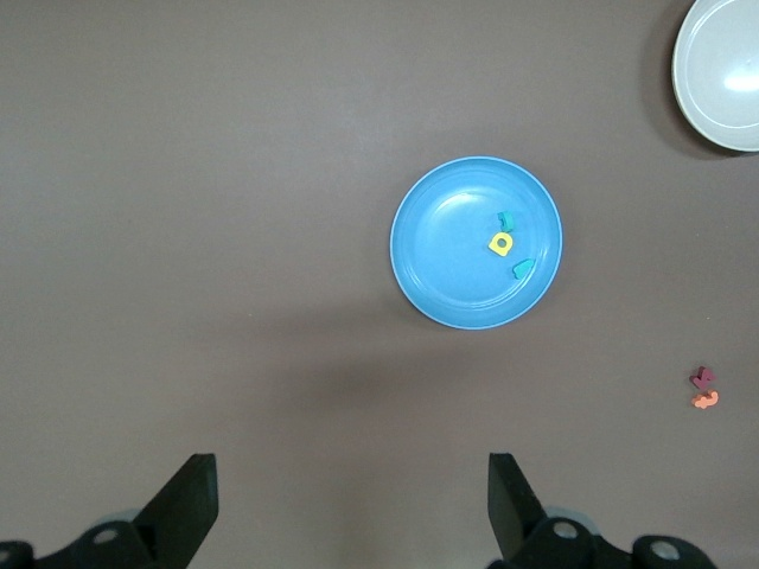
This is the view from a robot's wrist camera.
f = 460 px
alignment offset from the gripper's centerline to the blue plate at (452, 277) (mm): 92 to the right, then 42 up
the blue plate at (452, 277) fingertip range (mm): 400
